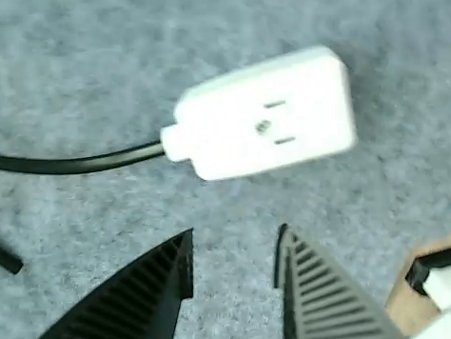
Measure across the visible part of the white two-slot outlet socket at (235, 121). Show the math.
Physical span ≈ 5.9 cm
Edges: (161, 141), (349, 93)
Apparent span = √((349 - 161)² + (141 - 93)²) = 194 px
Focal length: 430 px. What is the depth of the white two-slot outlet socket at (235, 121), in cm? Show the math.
Depth = focal length × physical span / apparent span = 430 × 5.9 / 194 = 13.1 cm
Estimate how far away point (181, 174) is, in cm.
15.1
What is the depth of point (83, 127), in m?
0.141
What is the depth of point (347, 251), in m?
0.172
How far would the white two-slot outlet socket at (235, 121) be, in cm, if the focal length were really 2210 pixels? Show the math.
Depth = focal length × physical span / apparent span = 2210 × 5.9 / 194 = 67.2 cm
